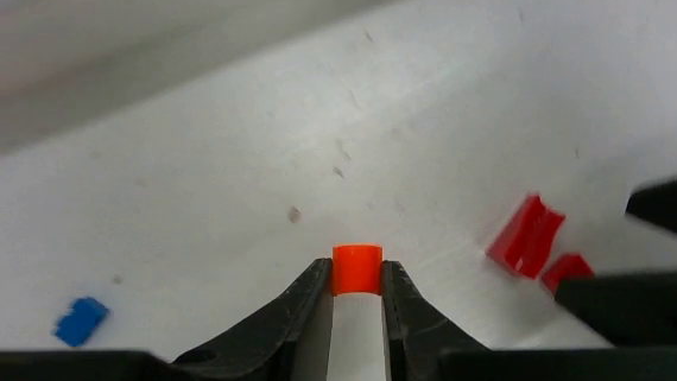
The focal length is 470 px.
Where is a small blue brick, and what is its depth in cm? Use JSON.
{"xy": [77, 325], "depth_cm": 16.6}
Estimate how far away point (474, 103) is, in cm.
19.6
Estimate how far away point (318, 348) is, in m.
0.105
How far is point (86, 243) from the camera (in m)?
0.173
